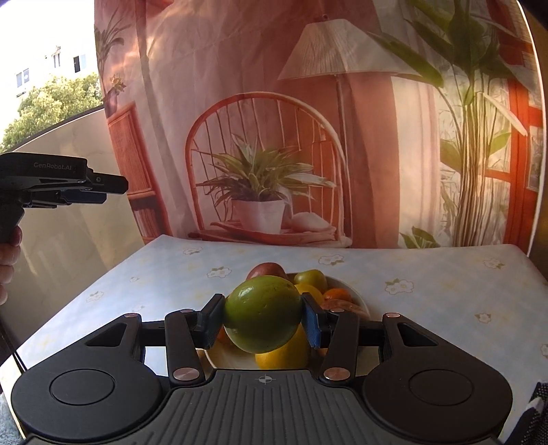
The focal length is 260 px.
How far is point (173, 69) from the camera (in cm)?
51.3
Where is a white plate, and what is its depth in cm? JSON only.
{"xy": [221, 356], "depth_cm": 26.6}
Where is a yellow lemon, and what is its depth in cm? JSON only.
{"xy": [294, 356], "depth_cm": 20.6}
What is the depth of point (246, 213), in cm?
63.4
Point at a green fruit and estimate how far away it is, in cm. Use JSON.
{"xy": [263, 308], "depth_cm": 11.5}
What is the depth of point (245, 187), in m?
0.601
